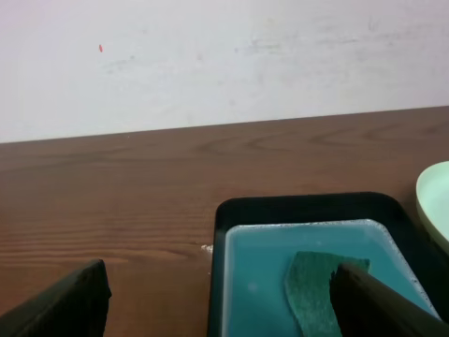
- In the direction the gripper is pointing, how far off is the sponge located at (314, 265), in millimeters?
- 128 millimeters
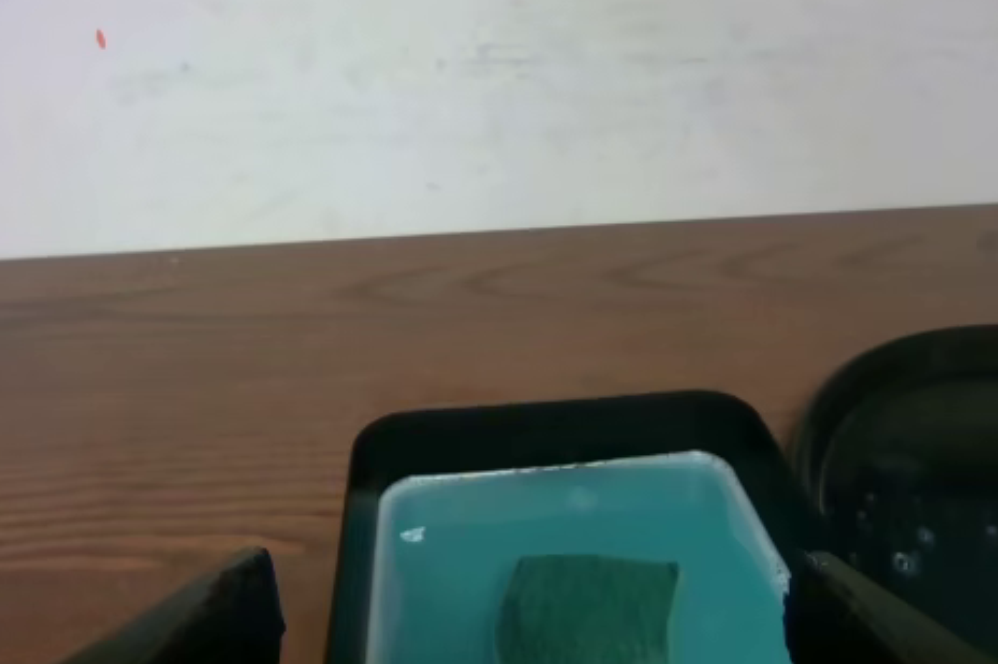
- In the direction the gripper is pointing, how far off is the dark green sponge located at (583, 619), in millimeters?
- 104 millimeters
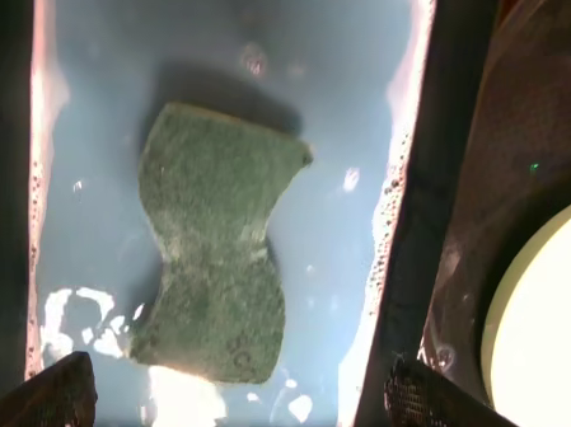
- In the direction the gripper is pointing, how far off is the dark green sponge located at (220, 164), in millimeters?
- 88 millimeters
